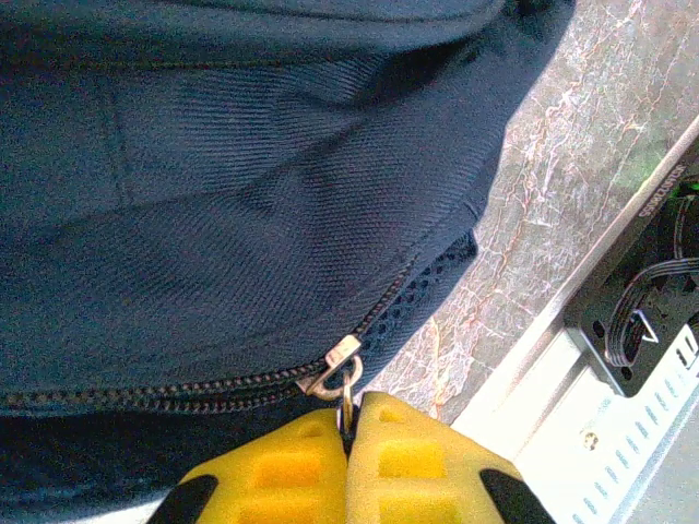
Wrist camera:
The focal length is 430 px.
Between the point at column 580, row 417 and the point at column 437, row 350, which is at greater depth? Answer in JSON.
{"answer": "point at column 580, row 417"}
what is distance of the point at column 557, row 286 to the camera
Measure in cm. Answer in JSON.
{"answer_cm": 22}
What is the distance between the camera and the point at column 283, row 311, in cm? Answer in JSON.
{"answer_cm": 10}
